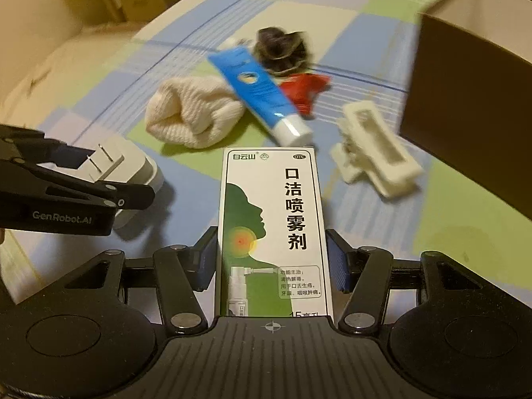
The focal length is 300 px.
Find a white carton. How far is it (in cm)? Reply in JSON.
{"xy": [272, 267], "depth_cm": 12.0}
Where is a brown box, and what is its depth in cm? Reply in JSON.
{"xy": [498, 103], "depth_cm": 15.3}
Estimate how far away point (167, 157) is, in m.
0.268
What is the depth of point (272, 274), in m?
0.119
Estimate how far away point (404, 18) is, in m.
0.388
